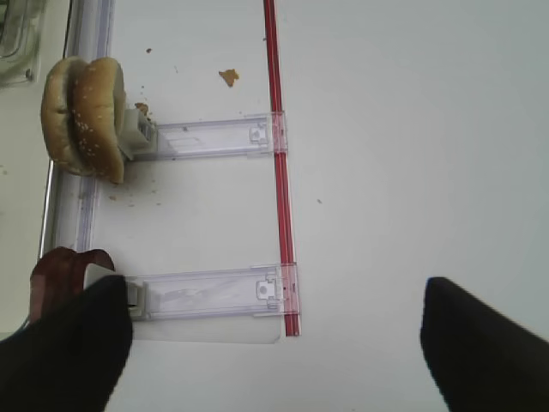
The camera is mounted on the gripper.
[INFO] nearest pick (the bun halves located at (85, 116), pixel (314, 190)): the bun halves located at (85, 116)
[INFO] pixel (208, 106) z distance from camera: 38.1 cm
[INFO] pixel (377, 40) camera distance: 39.8 cm
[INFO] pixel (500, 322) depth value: 9.1 cm
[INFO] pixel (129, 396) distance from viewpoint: 30.1 cm
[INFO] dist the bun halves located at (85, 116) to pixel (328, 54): 22.5 cm
